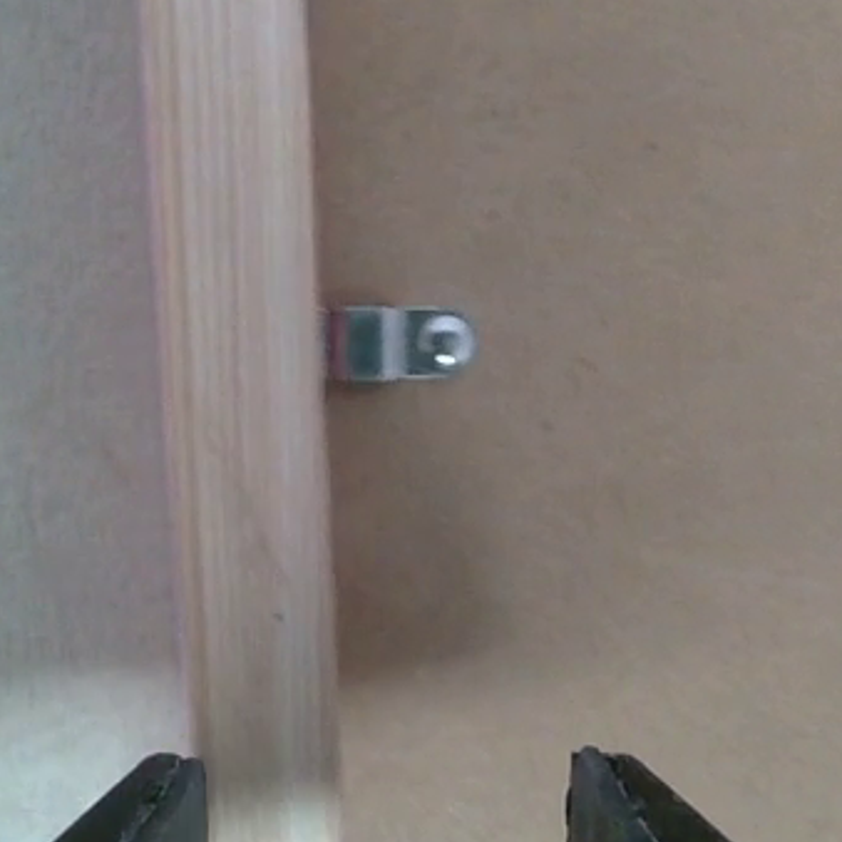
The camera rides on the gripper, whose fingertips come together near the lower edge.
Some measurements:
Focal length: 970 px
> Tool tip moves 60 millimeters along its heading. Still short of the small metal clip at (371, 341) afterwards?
no
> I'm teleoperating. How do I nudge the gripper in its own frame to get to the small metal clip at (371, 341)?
2 millimeters left; 38 millimeters up; 32 millimeters forward
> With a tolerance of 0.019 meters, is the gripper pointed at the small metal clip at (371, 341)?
no
